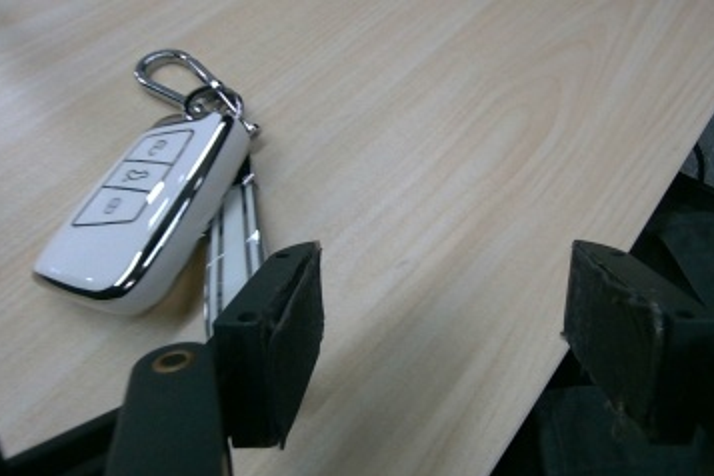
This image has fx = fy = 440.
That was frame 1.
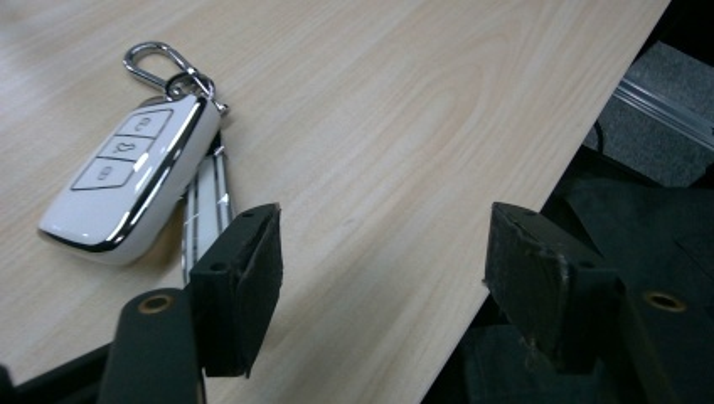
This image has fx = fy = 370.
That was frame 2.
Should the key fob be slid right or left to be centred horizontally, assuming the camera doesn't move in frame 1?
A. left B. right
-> B
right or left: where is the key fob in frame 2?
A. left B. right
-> A
